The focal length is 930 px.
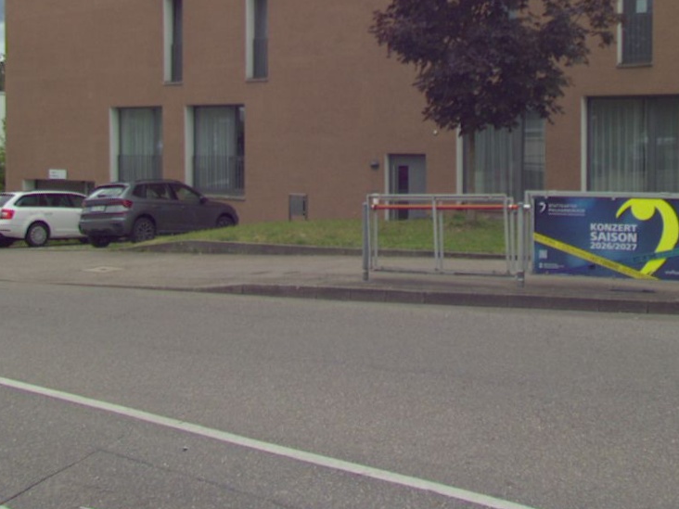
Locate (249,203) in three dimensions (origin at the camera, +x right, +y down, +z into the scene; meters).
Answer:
(-2.54, -1.41, 25.96)

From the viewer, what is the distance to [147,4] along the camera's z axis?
27.3m

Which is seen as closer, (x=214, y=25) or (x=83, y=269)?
(x=83, y=269)

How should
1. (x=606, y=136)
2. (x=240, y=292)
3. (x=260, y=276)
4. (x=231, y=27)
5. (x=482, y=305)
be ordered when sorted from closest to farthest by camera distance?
(x=482, y=305), (x=240, y=292), (x=260, y=276), (x=606, y=136), (x=231, y=27)

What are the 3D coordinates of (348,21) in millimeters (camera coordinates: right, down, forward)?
(220, -5897, 23670)

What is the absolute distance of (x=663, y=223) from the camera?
10125mm

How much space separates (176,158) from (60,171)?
502 cm

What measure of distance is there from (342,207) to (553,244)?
1401 cm

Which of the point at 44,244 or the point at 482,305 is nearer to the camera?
the point at 482,305

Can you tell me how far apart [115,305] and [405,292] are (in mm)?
3784

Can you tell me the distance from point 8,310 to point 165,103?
1631 cm

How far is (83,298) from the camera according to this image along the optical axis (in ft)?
42.4

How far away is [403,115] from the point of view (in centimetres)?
2314

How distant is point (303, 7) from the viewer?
958 inches

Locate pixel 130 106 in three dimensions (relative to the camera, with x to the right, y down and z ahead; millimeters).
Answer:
(-6442, -4420, 28066)

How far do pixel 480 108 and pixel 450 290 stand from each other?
25.3 ft

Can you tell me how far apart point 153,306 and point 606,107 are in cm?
1317

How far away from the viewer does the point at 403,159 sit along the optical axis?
23.4 m

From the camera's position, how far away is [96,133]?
2892 centimetres

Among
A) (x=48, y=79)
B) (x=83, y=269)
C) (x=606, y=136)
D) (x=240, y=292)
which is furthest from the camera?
(x=48, y=79)

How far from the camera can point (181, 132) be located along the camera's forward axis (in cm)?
2712

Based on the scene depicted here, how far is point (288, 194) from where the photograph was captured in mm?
25300

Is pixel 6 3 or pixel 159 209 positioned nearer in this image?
pixel 159 209
